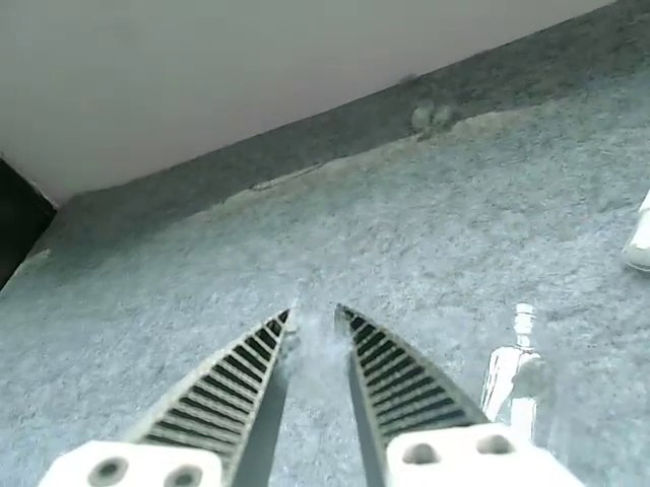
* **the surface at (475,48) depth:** 40.9 cm
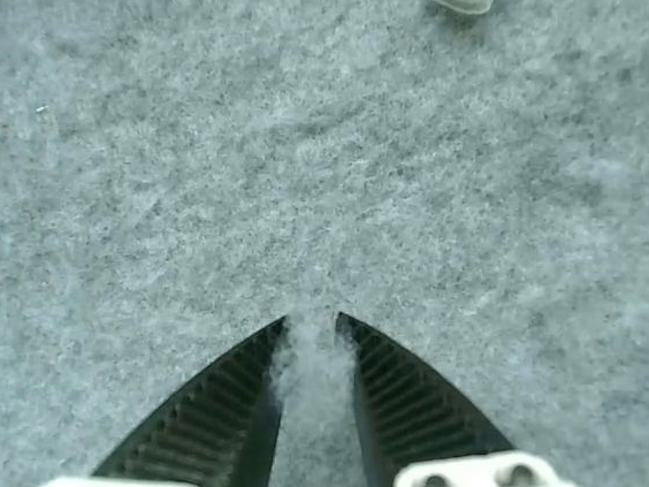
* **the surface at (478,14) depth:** 13.2 cm
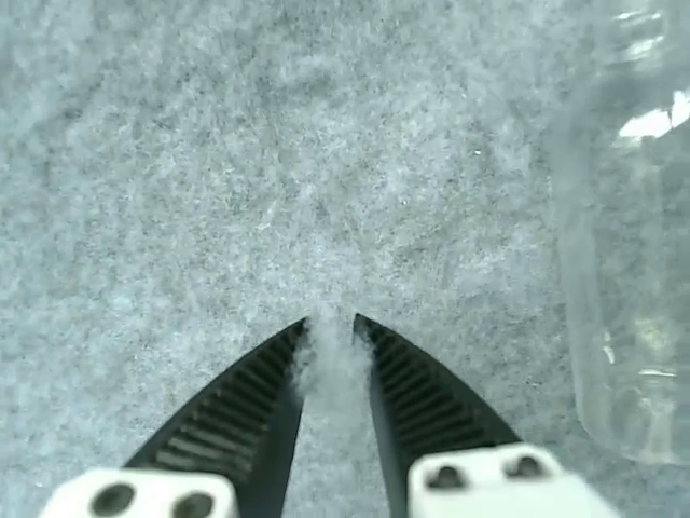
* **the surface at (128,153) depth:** 14.2 cm
